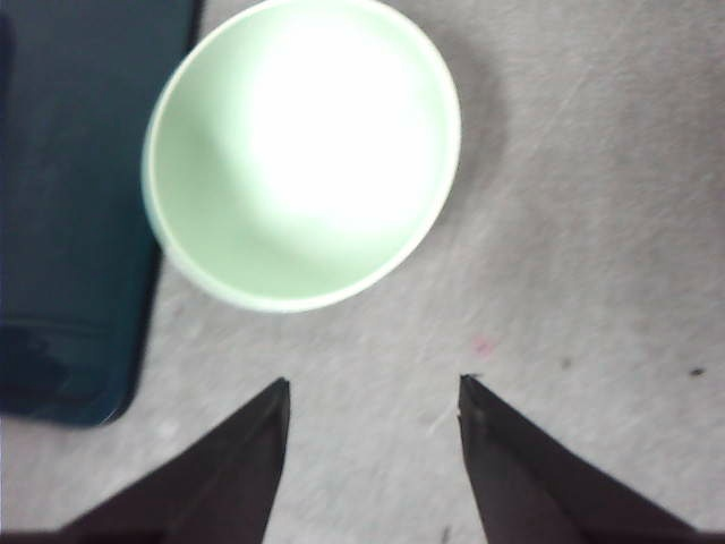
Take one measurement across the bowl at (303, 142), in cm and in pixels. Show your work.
True size: about 13.8 cm
Edges: (144, 155), (458, 155)
Size in the image = 458 - 144 = 314 px
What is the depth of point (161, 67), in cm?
29.3
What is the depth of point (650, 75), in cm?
24.2
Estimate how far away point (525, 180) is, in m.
0.246
